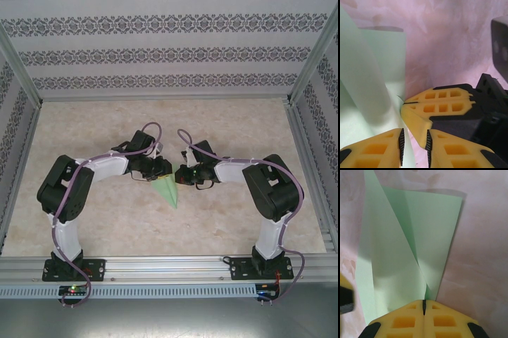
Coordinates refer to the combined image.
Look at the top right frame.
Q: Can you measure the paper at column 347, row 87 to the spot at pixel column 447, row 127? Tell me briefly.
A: Estimated: 7.8 cm.
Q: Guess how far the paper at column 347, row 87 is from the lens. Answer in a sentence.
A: The depth is 9.4 cm.
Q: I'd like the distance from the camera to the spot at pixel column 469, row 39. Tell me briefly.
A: About 20.7 cm from the camera.
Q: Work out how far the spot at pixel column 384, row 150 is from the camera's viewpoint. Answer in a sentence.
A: The spot at pixel column 384, row 150 sits about 6.8 cm away.
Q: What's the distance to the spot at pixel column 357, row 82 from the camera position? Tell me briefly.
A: 9.7 cm from the camera.
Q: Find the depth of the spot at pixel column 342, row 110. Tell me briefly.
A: Around 9.6 cm.
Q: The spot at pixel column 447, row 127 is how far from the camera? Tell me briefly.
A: Approximately 10.4 cm.
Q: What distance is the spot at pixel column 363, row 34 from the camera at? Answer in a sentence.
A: I'd estimate 9.5 cm.
